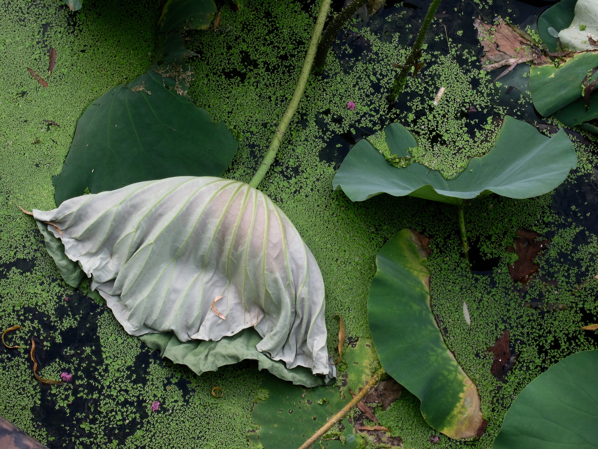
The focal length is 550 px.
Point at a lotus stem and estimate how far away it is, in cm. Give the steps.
Position in the image: (463, 230)
Edges: (460, 205), (467, 263)
Size in the image = √((467 - 460)² + (263 - 205)²) = 58 px
True size ≈ 8.9 cm
Distance from the camera = focal length × true size / size in the image = 550 × 8.9 / 58 = 84.4 cm
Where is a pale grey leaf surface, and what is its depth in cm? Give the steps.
Position in the image: (201, 265)
Edges: (33, 210), (323, 313)
Size in the image = √((323 - 33)² + (313 - 210)²) = 308 px
True size ≈ 42.9 cm
Distance from the camera = focal length × true size / size in the image = 550 × 42.9 / 308 = 76.6 cm
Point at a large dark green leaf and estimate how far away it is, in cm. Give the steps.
Position in the image: (481, 175)
Edges: (334, 177), (576, 159)
Size in the image = √((576 - 334)² + (177 - 159)²) = 243 px
True size ≈ 35.1 cm
Distance from the camera = focal length × true size / size in the image = 550 × 35.1 / 243 = 79.4 cm
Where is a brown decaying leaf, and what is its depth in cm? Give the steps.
Position in the image: (505, 45)
Edges: (474, 25), (545, 61)
Size in the image = √((545 - 474)² + (61 - 25)²) = 80 px
True size ≈ 12.9 cm
Distance from the camera = focal length × true size / size in the image = 550 × 12.9 / 80 = 88.7 cm
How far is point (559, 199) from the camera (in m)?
0.858
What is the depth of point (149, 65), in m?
0.854
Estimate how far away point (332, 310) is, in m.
0.828
